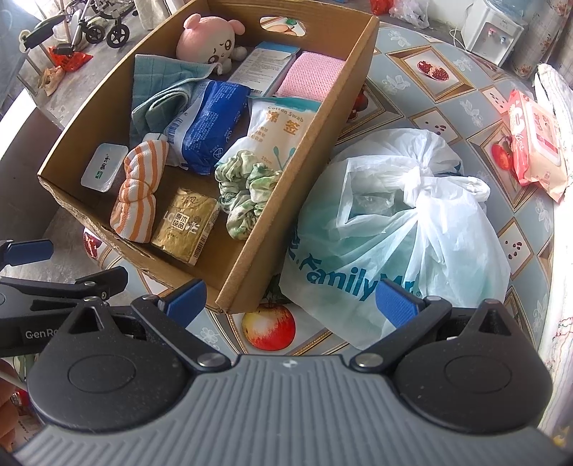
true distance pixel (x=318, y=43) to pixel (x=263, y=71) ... 98 mm
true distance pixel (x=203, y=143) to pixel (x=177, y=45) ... 196 mm
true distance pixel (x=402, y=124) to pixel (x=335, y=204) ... 228 mm
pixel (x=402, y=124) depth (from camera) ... 347 mm
